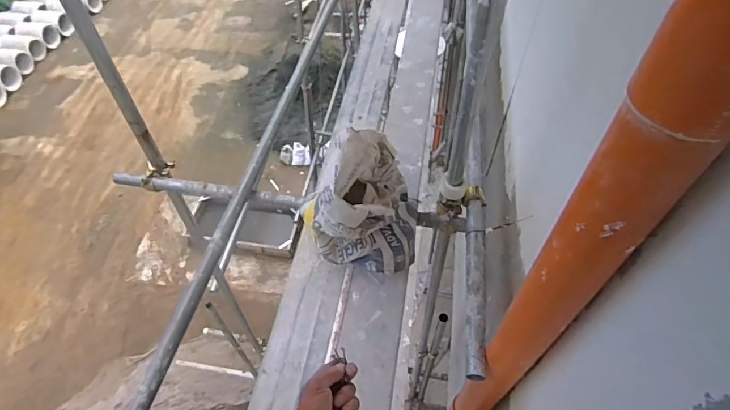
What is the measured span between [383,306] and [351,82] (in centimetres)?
94.4

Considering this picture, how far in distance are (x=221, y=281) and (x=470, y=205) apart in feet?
4.515

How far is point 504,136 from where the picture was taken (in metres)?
1.851

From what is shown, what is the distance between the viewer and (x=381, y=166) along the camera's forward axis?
1142 mm

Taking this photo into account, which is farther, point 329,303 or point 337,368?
point 329,303

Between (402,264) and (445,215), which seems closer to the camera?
(402,264)

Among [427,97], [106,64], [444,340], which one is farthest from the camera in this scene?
[444,340]

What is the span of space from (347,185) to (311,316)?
0.377 metres

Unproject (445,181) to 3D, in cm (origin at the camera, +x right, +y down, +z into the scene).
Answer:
(24.6, -7.2, 133.6)

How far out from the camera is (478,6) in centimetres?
91.8

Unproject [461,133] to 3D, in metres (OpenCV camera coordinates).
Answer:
(0.265, -0.195, 1.192)

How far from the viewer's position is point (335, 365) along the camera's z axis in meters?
0.624

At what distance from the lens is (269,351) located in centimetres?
105.7

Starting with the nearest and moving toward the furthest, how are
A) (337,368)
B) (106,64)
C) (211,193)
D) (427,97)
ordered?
(337,368)
(106,64)
(211,193)
(427,97)

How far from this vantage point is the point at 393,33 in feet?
6.245

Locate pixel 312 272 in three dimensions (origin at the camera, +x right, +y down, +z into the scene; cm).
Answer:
(-14.4, 18.4, 118.5)

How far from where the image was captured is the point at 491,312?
1.654m

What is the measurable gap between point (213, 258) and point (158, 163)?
50.5 cm

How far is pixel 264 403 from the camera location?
3.187 ft

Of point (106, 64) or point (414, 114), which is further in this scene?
point (414, 114)

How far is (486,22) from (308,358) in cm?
86.4

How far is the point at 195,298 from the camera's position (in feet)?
3.821

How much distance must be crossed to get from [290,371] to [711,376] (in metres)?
0.802
